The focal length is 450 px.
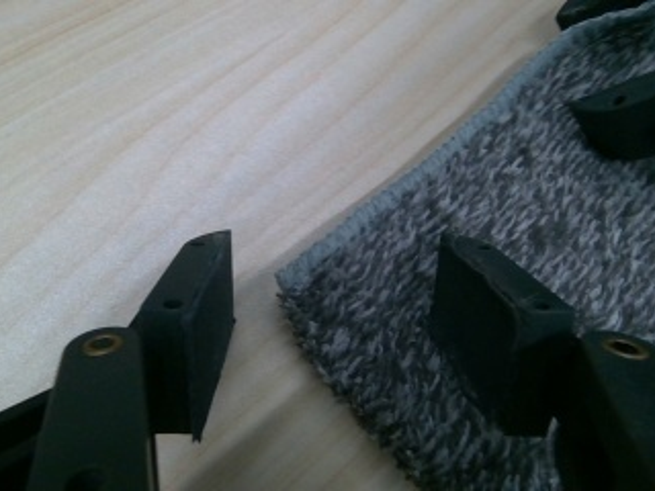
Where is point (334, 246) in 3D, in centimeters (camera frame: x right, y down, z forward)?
(0.1, 0.0, 10.5)

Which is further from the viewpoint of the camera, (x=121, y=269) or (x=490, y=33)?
(x=490, y=33)

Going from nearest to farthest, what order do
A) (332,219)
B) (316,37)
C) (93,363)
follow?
(93,363) → (332,219) → (316,37)

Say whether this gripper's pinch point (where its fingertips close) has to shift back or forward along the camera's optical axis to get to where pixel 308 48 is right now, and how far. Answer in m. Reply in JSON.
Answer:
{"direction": "forward", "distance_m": 0.029}

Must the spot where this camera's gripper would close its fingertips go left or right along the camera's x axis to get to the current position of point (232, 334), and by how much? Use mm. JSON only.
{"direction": "left", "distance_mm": 26}

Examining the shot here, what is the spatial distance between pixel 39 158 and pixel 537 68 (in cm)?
14.8

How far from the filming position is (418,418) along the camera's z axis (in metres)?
0.103

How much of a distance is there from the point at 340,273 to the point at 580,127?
91 millimetres

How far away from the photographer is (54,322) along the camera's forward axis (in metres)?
0.102

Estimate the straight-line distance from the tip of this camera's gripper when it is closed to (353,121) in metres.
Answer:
0.050

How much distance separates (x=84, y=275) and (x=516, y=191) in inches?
4.30

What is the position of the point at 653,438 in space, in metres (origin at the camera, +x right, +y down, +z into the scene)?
(0.036, 0.022, 0.052)

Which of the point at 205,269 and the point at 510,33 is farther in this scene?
the point at 510,33

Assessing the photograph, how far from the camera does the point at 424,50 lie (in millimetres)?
150

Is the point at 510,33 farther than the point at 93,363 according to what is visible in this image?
Yes

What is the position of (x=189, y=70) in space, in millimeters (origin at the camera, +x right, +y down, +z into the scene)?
(-43, -54, 133)

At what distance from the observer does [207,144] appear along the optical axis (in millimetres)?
125

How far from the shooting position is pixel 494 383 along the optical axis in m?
0.075

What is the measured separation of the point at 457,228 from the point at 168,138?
8.2cm

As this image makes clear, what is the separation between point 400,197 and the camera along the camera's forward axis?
0.109 meters

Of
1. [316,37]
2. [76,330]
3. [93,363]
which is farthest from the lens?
[316,37]

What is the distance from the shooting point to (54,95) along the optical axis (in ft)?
0.405

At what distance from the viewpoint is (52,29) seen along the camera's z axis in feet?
0.431

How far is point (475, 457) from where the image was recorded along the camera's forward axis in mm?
87

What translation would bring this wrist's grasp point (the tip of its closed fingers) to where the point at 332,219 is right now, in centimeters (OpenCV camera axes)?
(-0.1, -1.5, 0.9)

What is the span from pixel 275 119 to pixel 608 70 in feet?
0.352

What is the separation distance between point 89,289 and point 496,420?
0.094 metres
